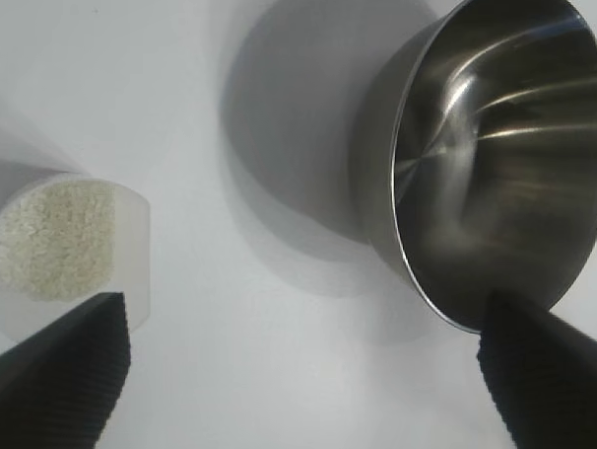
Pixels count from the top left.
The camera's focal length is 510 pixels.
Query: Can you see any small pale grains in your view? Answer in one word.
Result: Yes
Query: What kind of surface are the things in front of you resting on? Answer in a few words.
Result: A plain white surface.
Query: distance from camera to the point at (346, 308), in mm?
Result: 380 mm
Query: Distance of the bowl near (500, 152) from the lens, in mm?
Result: 363 mm
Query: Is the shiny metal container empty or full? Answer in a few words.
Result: It's empty.
